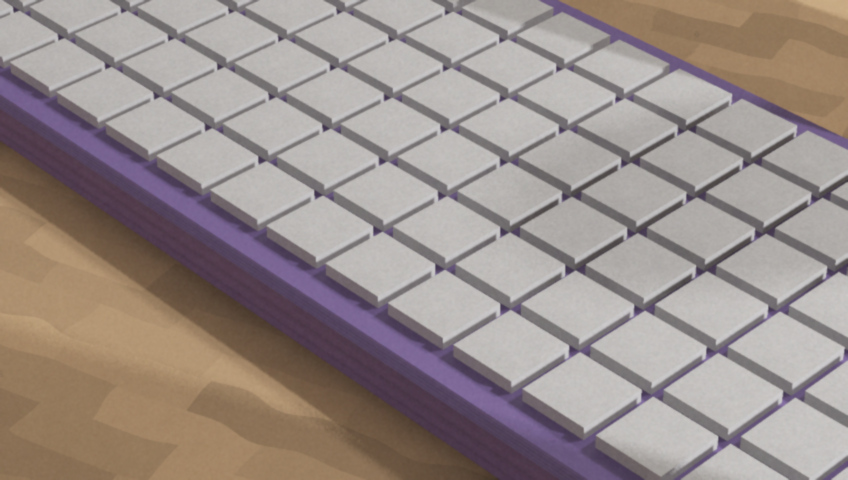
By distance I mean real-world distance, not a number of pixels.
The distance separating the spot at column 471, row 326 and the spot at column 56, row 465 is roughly 86 mm.
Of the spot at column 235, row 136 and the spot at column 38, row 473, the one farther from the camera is the spot at column 235, row 136.
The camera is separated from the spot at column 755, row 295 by 437 mm.
